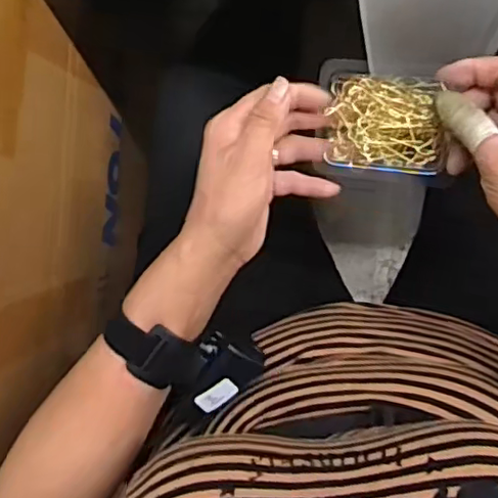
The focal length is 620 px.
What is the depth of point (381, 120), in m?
0.40
